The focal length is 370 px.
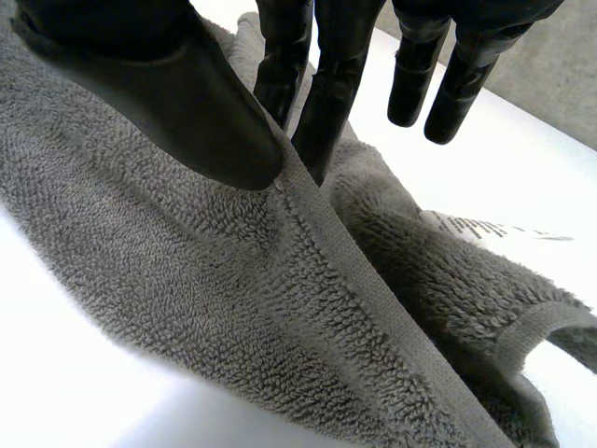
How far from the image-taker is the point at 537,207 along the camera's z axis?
42.9 cm

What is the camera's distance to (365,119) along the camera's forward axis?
480 millimetres

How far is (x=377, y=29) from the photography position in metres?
0.773

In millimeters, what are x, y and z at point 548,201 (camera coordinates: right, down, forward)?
(306, -24, 441)

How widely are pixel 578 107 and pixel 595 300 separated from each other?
372mm

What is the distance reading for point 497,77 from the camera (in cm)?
64.5

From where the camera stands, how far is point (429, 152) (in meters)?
0.460

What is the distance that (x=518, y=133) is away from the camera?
545 mm

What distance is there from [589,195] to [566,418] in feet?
1.021

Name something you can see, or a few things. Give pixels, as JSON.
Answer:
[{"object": "white label", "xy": [475, 228]}, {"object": "towel", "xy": [280, 298]}]

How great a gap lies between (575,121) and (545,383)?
0.472 metres

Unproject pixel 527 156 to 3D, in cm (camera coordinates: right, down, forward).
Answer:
(32.1, -8.9, 50.4)

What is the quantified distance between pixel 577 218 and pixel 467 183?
13.5cm

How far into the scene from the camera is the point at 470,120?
0.540 m

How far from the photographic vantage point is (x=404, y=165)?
1.430 ft
